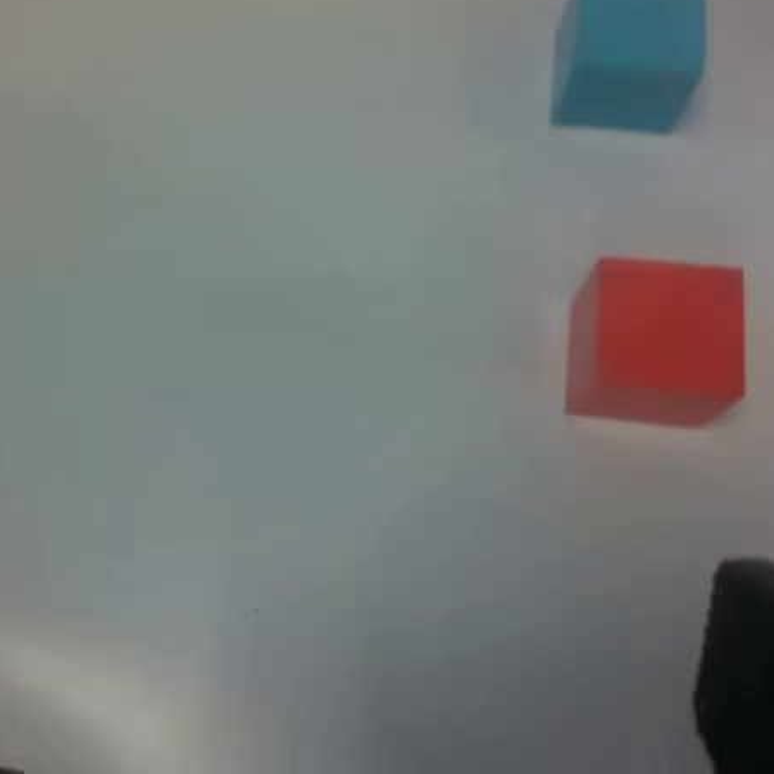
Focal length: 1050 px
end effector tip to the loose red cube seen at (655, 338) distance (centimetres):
22.0
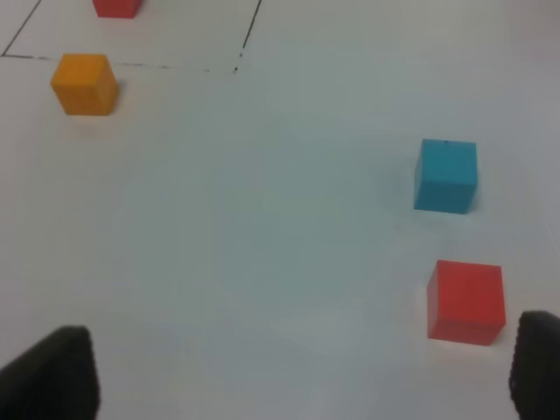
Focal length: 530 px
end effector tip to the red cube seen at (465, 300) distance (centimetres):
24.7
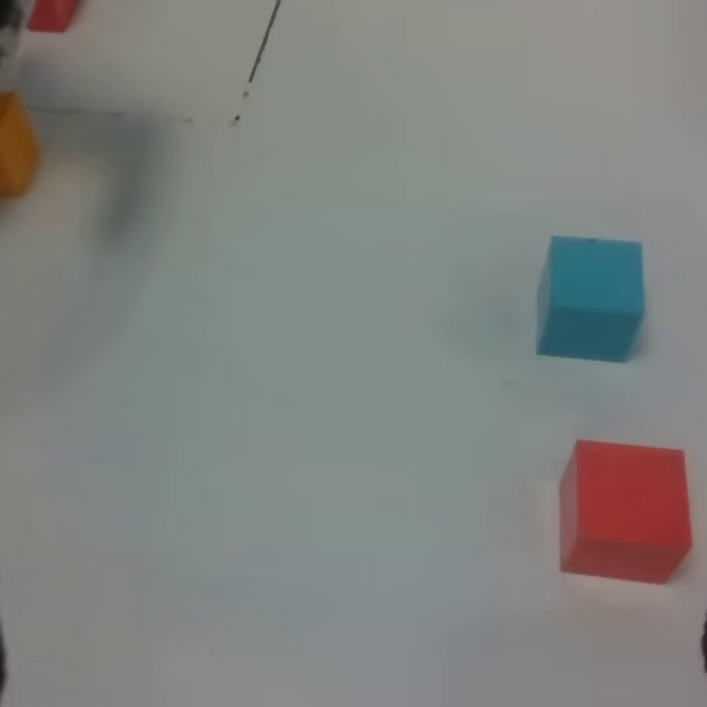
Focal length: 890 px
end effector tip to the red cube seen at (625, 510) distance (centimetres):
24.6
